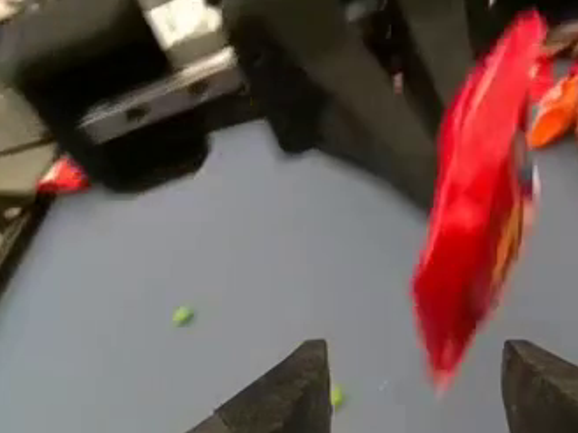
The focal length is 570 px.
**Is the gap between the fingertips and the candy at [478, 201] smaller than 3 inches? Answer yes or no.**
Yes.

